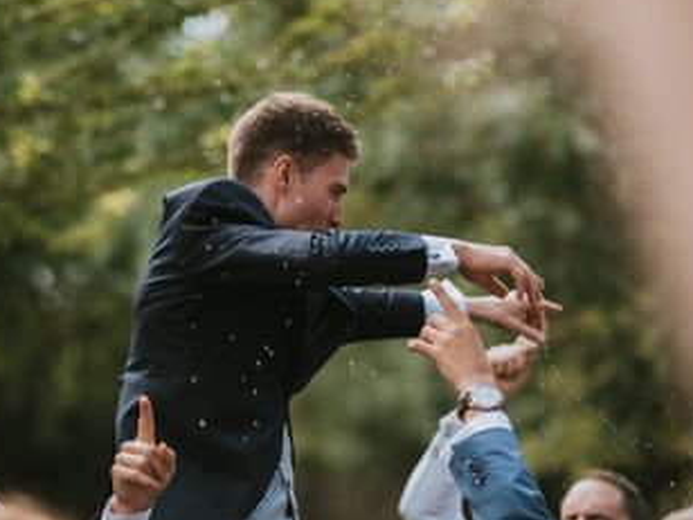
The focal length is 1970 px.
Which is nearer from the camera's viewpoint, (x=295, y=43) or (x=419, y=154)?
(x=295, y=43)

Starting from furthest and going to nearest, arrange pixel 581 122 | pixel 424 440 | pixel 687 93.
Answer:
1. pixel 424 440
2. pixel 581 122
3. pixel 687 93

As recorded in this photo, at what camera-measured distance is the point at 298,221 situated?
200 inches

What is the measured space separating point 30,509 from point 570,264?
15364 millimetres

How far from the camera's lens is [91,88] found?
33.9 ft

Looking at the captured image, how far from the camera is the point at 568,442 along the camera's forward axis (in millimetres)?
19636

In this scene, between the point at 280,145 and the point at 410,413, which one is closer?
the point at 280,145

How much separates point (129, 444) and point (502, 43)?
12.1 metres

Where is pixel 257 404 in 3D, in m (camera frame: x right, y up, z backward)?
(-0.22, -0.35, -4.80)

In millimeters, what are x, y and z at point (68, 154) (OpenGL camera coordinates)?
(-1506, 575, -10633)

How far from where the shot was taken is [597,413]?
18691mm

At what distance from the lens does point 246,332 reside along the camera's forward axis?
15.9ft

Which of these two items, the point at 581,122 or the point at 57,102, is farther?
the point at 581,122

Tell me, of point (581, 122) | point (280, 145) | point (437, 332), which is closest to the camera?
point (437, 332)

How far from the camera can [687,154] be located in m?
1.09

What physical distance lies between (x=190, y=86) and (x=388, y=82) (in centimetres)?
135

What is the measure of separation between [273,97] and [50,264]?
18771 millimetres

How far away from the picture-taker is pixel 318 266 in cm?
449

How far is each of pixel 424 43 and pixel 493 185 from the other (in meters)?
7.03

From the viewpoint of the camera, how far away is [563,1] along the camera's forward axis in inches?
603

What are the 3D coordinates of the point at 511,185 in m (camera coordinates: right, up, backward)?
(1.50, 0.67, -18.07)

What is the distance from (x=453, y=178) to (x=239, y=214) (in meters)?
14.5

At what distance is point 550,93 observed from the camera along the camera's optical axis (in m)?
17.2
